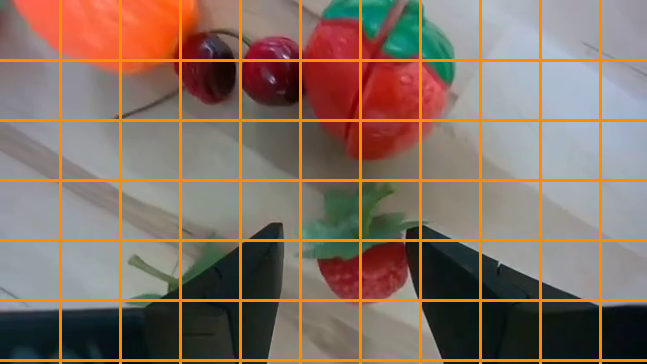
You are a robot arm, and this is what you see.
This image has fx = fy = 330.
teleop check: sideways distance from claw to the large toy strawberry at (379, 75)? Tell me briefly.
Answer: Estimate: 4 mm right.
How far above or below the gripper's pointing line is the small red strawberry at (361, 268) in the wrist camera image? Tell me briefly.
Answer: Looks like 13 mm down.
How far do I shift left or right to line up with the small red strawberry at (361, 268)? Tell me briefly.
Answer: Approximately 3 mm right.
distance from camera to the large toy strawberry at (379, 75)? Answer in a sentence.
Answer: The large toy strawberry at (379, 75) sits about 81 mm away.
